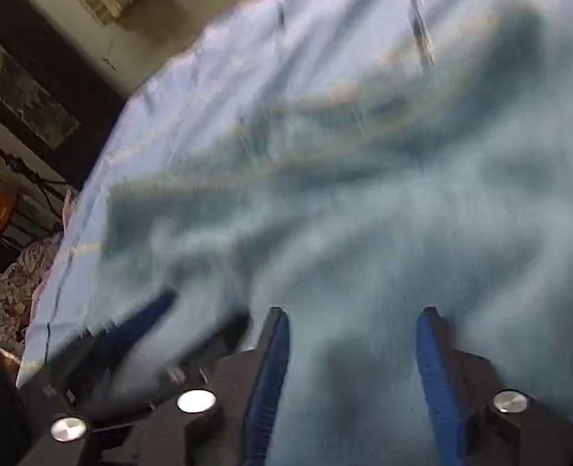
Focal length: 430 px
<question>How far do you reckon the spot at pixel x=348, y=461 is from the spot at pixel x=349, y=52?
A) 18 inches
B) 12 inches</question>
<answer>B) 12 inches</answer>
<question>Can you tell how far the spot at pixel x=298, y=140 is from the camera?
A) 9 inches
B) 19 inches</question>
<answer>A) 9 inches</answer>
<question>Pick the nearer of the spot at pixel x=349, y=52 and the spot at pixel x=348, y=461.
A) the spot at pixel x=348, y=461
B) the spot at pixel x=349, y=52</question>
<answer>A) the spot at pixel x=348, y=461</answer>
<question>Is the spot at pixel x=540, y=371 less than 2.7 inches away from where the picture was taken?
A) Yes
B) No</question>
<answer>B) No</answer>
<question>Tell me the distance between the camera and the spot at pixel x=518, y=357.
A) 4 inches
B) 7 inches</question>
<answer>A) 4 inches</answer>
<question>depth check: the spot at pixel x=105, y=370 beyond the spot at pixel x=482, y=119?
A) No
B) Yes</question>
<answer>B) Yes</answer>
